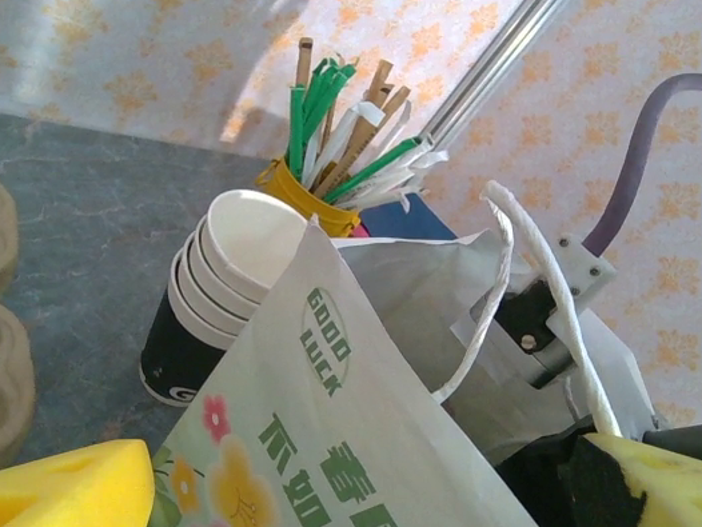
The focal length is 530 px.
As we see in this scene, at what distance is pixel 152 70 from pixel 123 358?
34.0 centimetres

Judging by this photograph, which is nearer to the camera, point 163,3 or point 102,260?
point 102,260

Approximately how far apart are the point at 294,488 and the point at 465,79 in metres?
0.775

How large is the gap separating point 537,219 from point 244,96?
455 mm

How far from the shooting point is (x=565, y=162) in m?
0.757

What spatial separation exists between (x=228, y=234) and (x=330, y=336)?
0.494ft

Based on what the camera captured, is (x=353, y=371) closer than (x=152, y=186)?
Yes

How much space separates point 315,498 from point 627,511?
136 millimetres

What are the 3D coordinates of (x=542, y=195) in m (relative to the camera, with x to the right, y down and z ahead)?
(0.285, -0.101, 0.780)

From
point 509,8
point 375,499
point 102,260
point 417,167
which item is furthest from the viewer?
point 509,8

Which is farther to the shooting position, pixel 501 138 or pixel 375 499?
pixel 501 138

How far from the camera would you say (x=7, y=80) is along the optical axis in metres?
0.510

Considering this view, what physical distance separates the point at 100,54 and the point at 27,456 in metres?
0.403

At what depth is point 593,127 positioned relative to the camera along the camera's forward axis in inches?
28.69

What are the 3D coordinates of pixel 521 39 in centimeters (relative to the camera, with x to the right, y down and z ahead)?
(25.4, -33.5, 78.2)

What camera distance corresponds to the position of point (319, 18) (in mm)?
632

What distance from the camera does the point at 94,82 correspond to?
1.820ft

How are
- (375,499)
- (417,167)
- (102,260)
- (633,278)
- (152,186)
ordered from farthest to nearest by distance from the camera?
(633,278) → (152,186) → (417,167) → (102,260) → (375,499)

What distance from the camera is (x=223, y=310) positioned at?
12.39 inches

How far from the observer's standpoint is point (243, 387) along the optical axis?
22.1 centimetres

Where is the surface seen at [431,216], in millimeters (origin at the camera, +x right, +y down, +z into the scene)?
(114, -66, 742)

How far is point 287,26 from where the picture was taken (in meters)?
0.620

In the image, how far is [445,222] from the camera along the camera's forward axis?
0.903m
